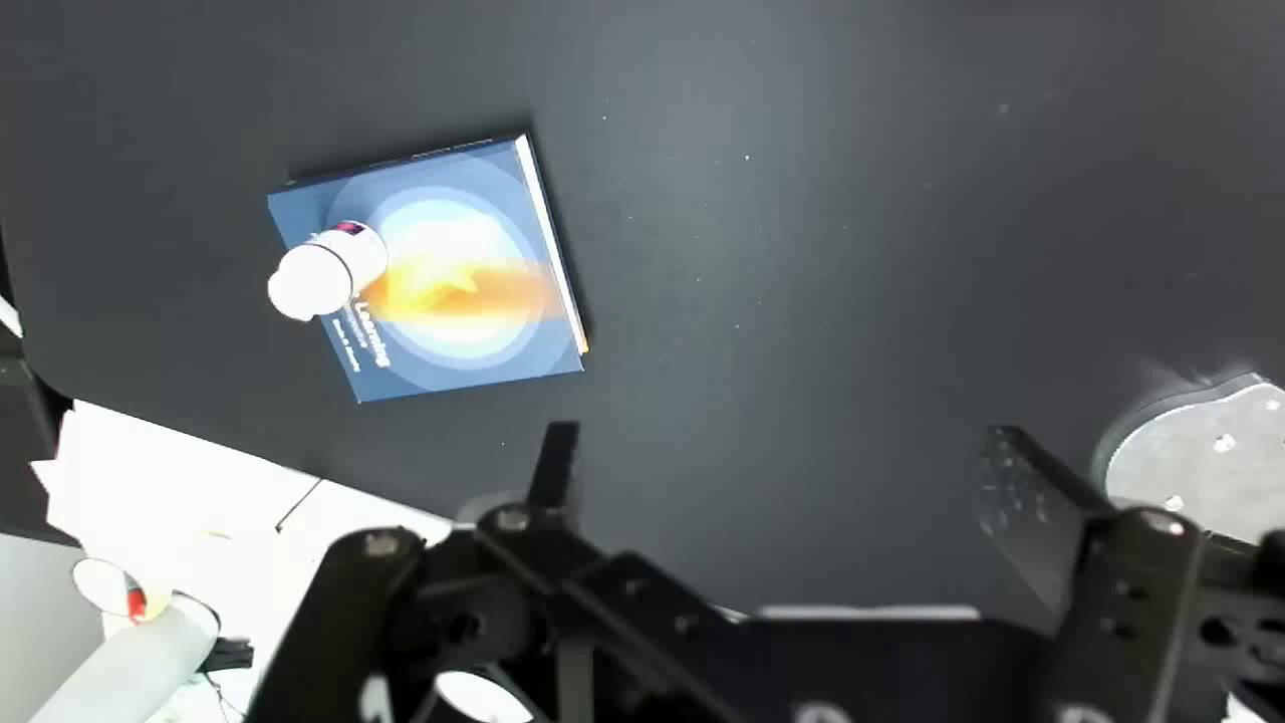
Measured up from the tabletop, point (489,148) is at three centimetres.
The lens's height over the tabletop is sixty-two centimetres.
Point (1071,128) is zero centimetres above the tabletop.
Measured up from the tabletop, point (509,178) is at four centimetres.
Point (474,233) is four centimetres above the tabletop.
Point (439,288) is four centimetres above the tabletop.
